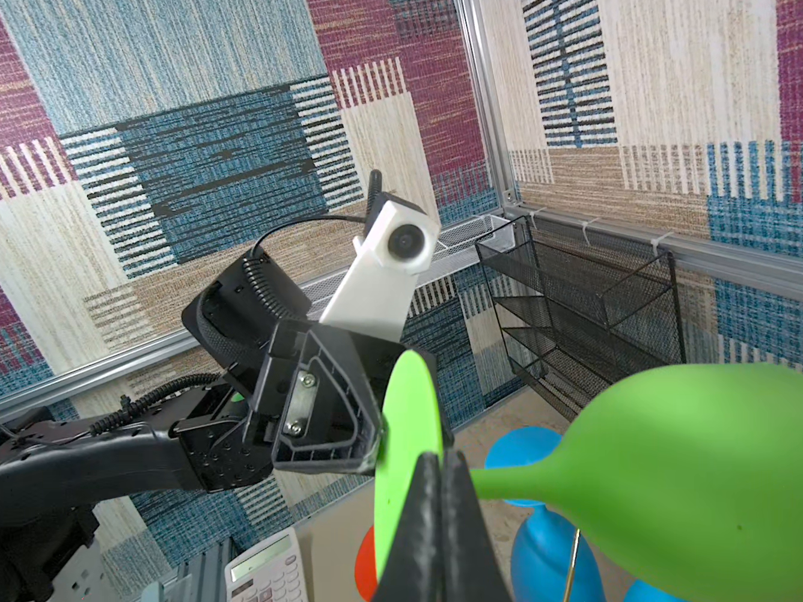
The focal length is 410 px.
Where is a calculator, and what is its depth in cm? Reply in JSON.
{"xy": [263, 575], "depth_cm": 66.1}
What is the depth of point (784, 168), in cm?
41.3
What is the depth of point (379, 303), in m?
0.24
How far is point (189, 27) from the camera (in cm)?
61.6
